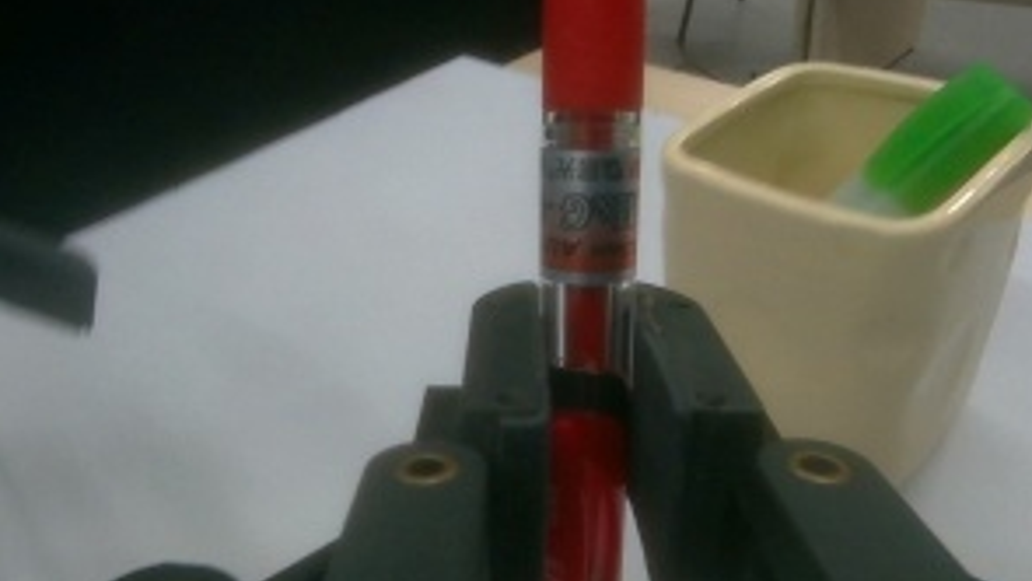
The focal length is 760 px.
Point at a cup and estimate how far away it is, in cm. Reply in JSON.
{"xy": [844, 295], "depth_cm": 18.9}
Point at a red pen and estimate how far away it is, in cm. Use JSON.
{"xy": [603, 141], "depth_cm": 8.7}
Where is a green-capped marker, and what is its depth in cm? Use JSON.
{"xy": [974, 113], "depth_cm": 20.0}
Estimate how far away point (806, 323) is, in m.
0.203
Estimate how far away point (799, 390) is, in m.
0.219
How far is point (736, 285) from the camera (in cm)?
21.4
